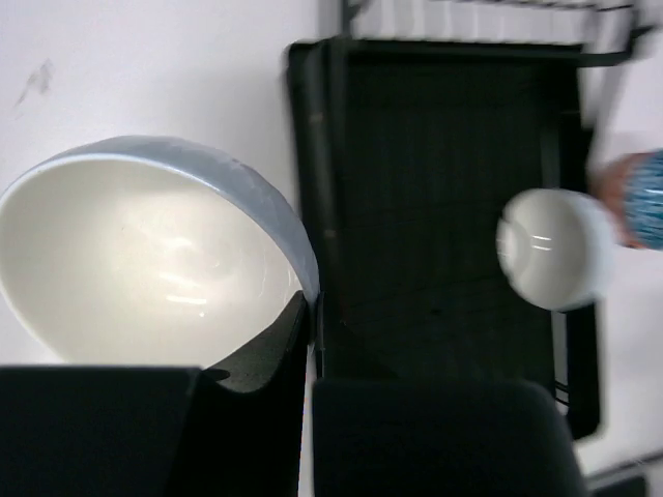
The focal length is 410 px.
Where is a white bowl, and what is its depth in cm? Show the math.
Pixel: (555, 233)
Opposite edges: (556, 189), (556, 310)
Size in the image = 310 - 189 = 121 px
Real size ~ 11.4 cm
Depth = focal length * real size / size in the image = 410 * 11.4 / 121 = 38.6 cm
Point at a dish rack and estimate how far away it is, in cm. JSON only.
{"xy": [422, 128], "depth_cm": 44.0}
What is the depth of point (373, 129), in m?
0.420
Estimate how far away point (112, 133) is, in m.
0.372
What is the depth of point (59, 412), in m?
0.032
